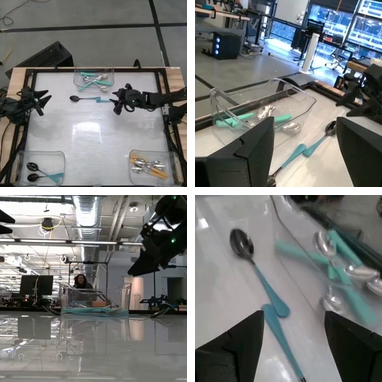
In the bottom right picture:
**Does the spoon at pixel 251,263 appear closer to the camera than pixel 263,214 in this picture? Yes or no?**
yes

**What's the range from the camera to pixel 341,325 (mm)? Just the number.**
84

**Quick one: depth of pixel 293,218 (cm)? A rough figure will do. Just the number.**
45

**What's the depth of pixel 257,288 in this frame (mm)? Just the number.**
279

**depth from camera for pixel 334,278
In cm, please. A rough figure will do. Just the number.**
29

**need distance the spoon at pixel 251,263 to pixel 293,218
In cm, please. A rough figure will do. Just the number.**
21

